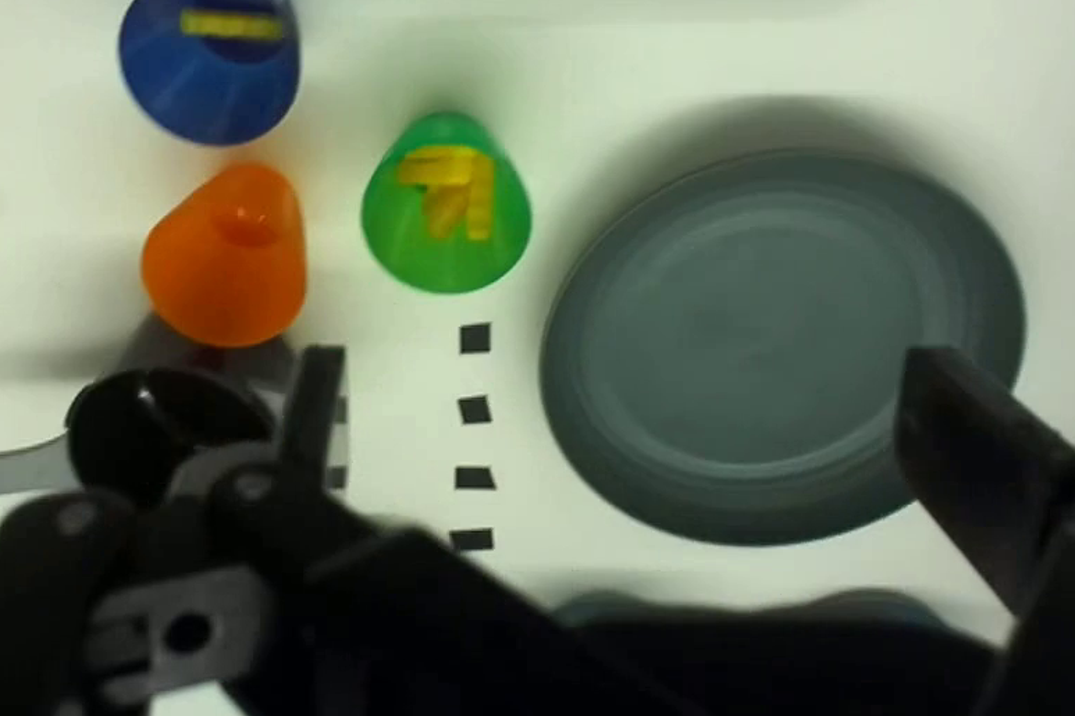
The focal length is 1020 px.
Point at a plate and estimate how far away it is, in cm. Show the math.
Position in the image: (762, 359)
Opposite edges: (627, 513), (919, 179)
Span in the image = √((919 - 627)² + (513 - 179)²) = 444 px
True span ≈ 24.2 cm
Depth = focal length × true span / span in the image = 1020 × 24.2 / 444 = 55.6 cm
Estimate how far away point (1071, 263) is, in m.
0.540
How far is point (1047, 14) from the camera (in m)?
0.479
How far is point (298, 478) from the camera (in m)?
0.117
